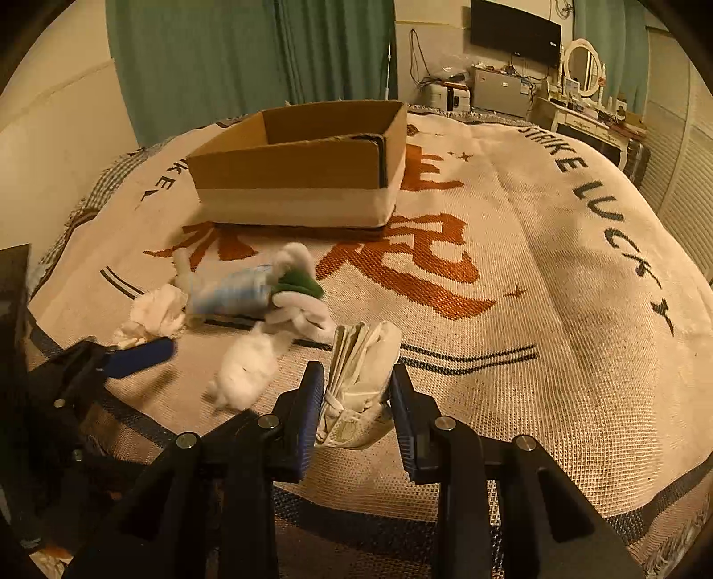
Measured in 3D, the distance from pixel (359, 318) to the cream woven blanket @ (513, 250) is 165 millimeters.
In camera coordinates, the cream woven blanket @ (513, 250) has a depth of 234 millimeters.
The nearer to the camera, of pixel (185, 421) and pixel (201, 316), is pixel (185, 421).
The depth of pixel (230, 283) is 209 millimeters.
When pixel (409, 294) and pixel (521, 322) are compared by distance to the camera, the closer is pixel (521, 322).
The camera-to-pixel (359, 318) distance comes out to 210 millimeters.
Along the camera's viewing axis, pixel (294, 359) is 190 millimeters out.
